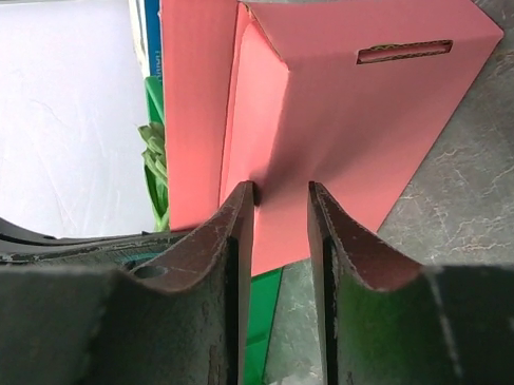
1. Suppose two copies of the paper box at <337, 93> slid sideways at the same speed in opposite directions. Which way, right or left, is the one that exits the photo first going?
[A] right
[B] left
[A] right
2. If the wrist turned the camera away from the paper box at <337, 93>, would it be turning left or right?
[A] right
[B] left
[B] left
